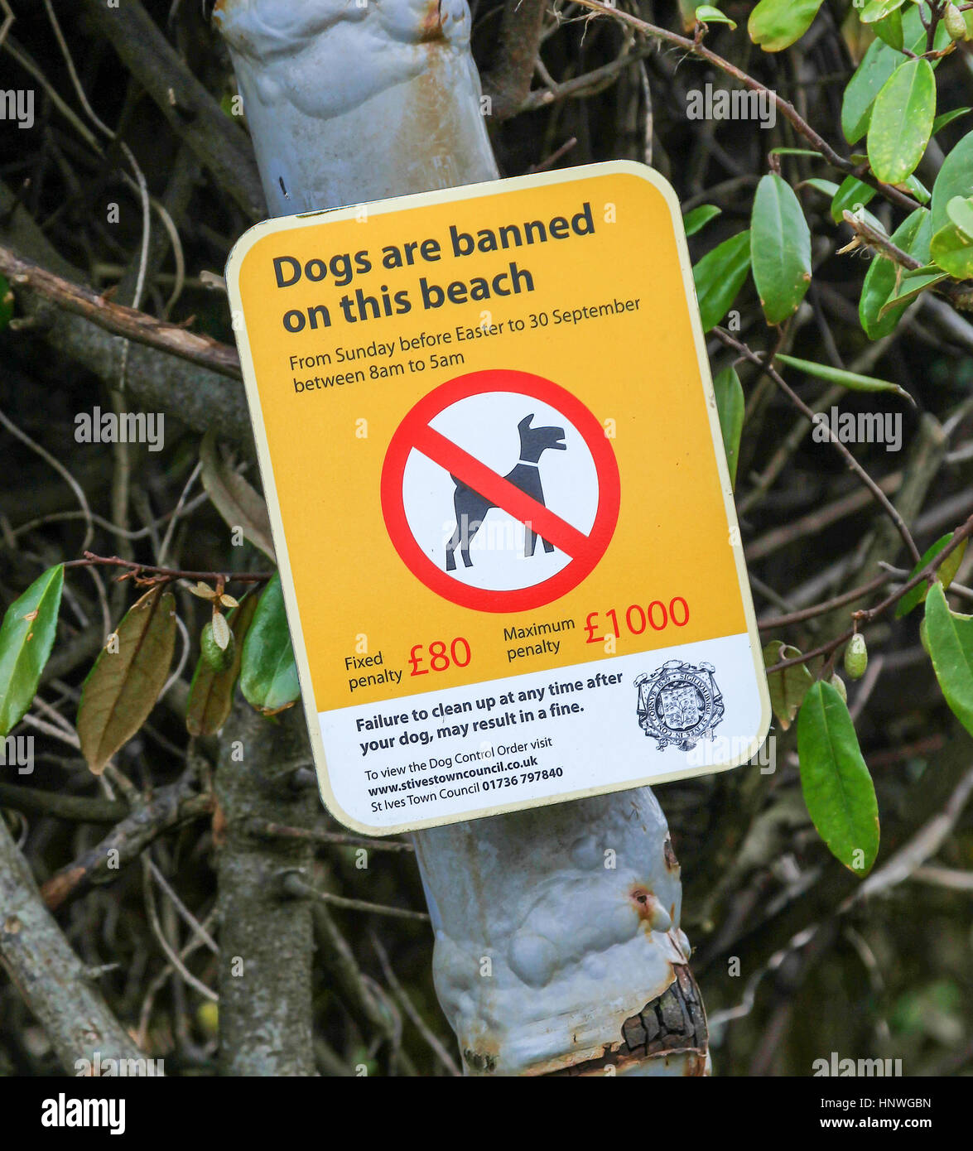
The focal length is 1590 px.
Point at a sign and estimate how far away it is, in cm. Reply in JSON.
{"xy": [498, 494], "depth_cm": 71.3}
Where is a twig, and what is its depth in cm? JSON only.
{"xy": [830, 434], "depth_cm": 95.4}
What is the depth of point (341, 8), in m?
0.689
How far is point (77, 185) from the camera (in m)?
1.369
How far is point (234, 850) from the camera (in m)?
1.098
